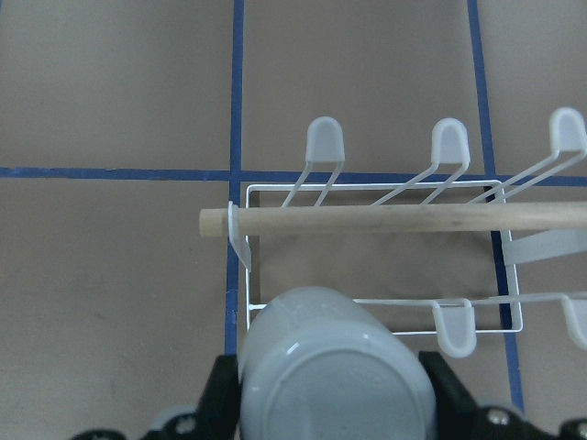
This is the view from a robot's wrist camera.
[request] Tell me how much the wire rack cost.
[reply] I can't tell the rack's price from the photo.
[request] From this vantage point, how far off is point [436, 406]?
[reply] 13.1 cm
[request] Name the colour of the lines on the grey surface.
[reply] Dark blue
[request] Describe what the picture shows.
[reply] A white wire rack with rounded hook tips holds a wooden rod against a grey surface marked with blue lines, while a rounded white object and dark gripper parts fill the bottom of the view.
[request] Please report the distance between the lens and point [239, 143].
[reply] 39.3 cm
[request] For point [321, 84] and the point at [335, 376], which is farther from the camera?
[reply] point [321, 84]
